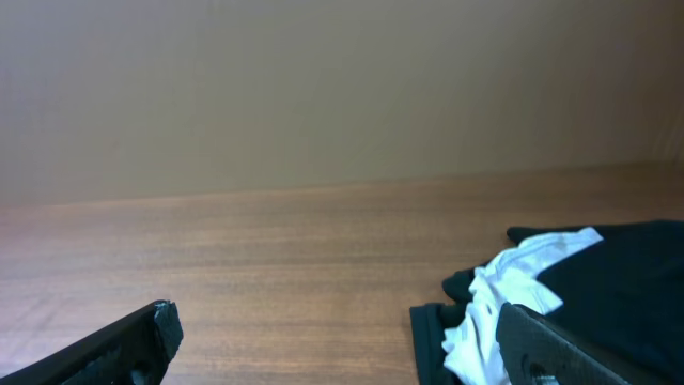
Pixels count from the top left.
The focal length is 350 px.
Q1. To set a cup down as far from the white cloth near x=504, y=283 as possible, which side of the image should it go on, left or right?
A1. Left

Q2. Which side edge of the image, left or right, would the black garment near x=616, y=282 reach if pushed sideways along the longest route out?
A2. Left

